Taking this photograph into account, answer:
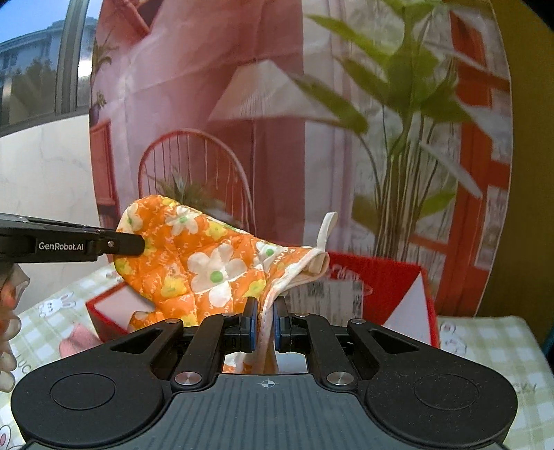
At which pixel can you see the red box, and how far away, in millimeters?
(381, 273), 297 millimeters

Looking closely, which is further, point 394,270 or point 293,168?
point 293,168

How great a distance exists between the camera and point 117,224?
83.8 centimetres

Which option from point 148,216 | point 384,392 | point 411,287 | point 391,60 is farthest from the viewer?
point 391,60

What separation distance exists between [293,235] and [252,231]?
95mm

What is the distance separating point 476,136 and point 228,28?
21.08 inches

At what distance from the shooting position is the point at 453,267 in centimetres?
38.7

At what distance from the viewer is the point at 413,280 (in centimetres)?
28.0

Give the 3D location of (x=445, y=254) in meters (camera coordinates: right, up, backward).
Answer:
(0.320, -0.023, -0.389)

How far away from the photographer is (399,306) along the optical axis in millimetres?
291

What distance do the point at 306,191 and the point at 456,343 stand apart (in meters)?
0.381

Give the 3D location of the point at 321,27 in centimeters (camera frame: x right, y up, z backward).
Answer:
(9.8, 39.3, -34.7)

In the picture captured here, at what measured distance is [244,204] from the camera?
0.557m

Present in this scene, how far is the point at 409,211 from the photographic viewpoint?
1.315ft

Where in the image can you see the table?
[485,339]

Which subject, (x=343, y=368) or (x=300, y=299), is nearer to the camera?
(x=343, y=368)

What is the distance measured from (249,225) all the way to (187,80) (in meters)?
0.388

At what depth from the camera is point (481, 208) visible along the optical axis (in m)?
0.335

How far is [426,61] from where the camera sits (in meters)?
0.293

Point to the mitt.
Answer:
[208, 263]
